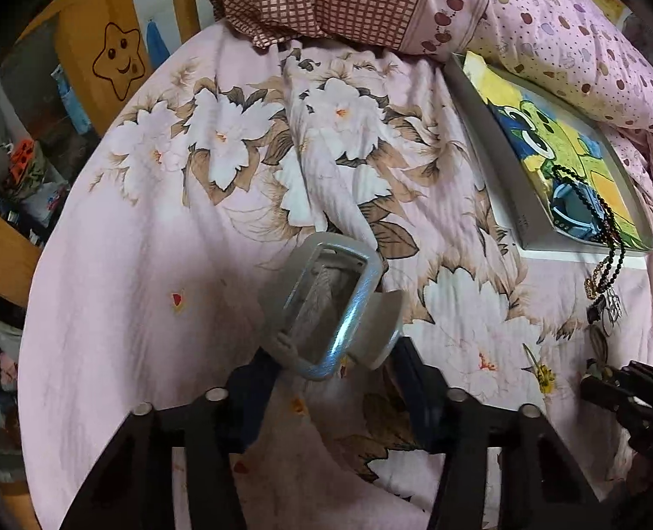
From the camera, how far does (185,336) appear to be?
0.373 feet

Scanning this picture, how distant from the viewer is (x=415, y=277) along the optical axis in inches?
5.55

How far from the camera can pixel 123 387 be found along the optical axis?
9.3cm

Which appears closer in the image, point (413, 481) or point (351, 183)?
point (413, 481)

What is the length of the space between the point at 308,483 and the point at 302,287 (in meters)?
0.092

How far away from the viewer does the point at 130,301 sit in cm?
11.0

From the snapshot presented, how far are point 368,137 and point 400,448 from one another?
203 mm

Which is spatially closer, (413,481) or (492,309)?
(413,481)

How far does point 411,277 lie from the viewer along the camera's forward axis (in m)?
0.141

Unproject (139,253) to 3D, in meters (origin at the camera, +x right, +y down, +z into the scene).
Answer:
(-0.102, -0.007, 0.118)

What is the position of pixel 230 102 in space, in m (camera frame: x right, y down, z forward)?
(-0.080, -0.135, 0.179)

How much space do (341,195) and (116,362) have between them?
0.153 m

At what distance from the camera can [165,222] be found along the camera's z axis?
128 millimetres

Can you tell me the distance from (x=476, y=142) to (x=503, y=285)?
0.456 ft

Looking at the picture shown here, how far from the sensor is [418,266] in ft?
0.469

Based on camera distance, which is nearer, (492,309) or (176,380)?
(176,380)

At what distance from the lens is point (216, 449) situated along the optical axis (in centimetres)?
5.2
